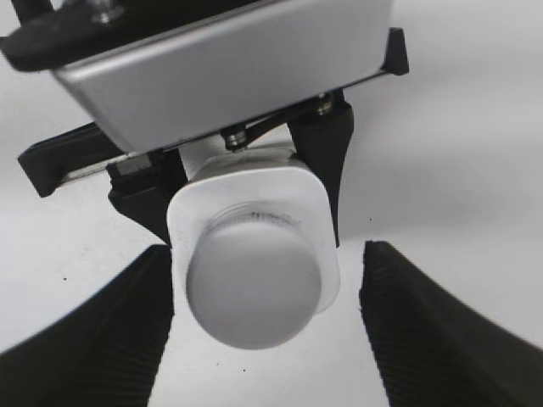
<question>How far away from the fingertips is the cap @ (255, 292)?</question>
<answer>Roughly 6 millimeters</answer>
